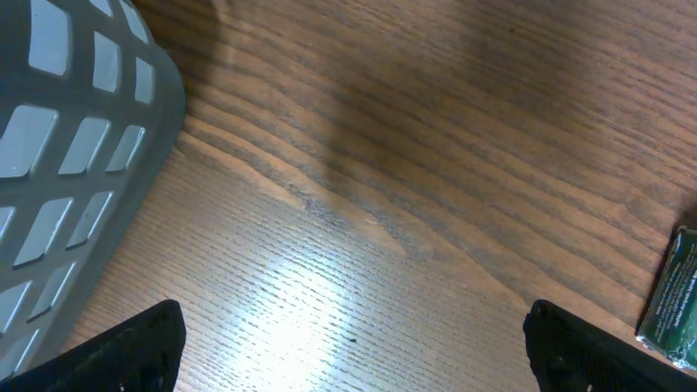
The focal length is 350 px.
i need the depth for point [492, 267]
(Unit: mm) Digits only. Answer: 189
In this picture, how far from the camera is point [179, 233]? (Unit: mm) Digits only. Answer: 207
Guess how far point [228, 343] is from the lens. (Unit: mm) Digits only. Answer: 207
